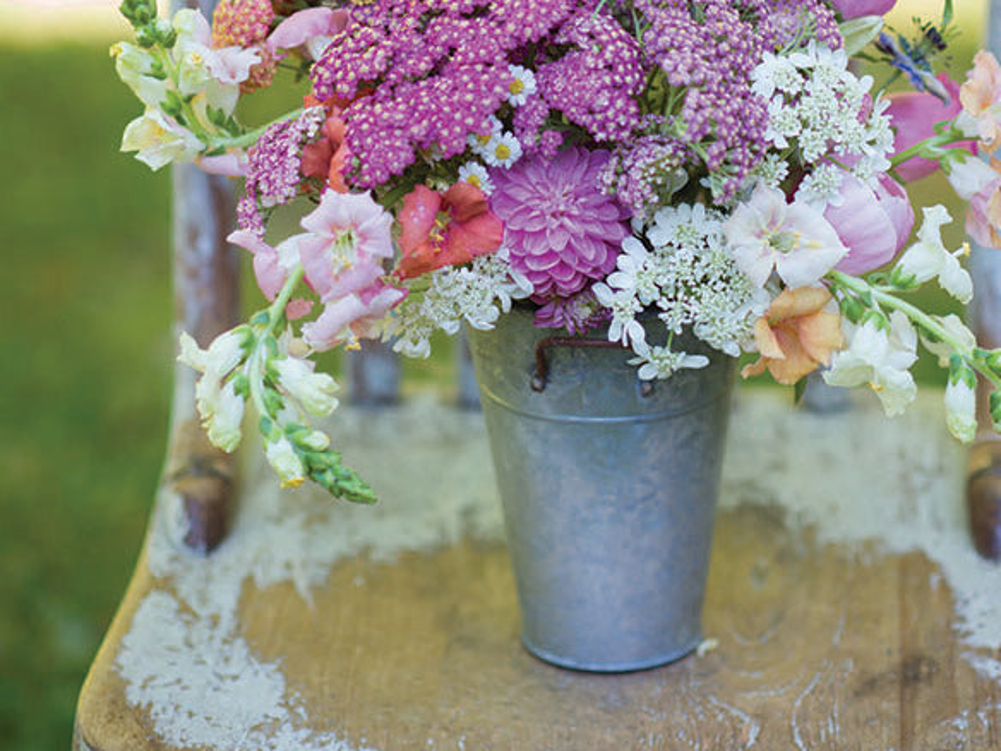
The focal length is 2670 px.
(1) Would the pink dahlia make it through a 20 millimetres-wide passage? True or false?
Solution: False
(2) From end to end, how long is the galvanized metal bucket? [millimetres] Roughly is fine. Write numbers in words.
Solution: One hundred forty-three millimetres
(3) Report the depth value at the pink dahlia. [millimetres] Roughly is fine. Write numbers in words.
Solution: One thousand fifteen millimetres
